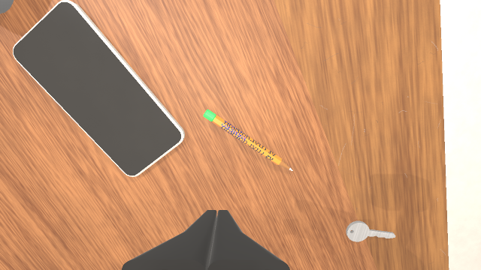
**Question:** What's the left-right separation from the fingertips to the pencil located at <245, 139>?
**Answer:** 1.8 cm to the right to line up with the pencil located at <245, 139>.

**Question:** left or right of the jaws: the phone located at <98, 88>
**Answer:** Left, judging by the image.

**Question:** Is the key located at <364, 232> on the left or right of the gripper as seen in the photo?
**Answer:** Confirmed: right.

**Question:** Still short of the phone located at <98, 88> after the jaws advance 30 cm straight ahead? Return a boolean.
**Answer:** false

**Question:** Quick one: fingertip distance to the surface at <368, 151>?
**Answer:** The fingertips are 19.3 cm from the surface at <368, 151>.

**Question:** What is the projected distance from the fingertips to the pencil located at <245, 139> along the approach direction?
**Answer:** Approximately 11.5 cm.

